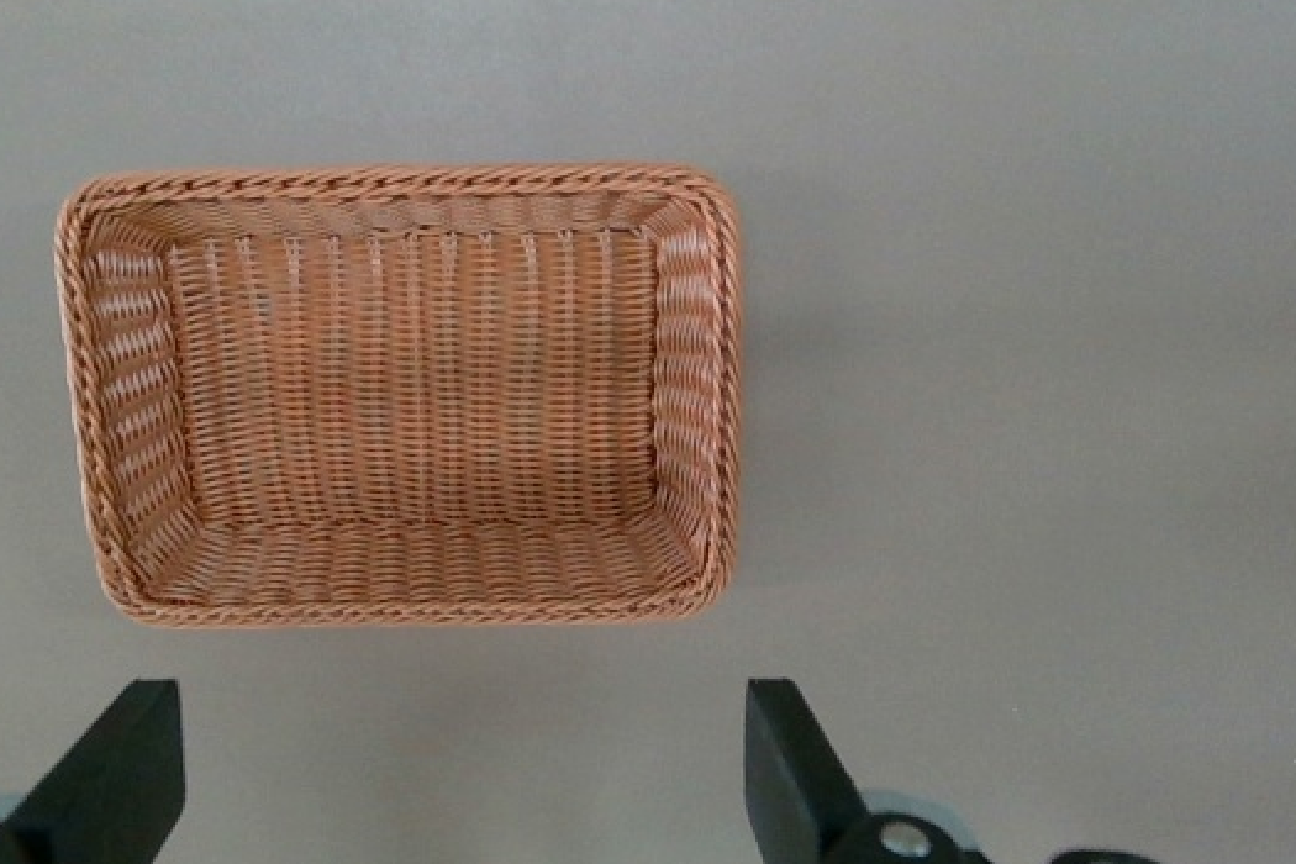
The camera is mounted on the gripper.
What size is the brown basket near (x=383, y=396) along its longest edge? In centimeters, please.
about 33.9 centimeters
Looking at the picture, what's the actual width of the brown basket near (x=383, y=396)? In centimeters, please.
about 23.8 centimeters
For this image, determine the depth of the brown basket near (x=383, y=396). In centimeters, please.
about 55.2 centimeters
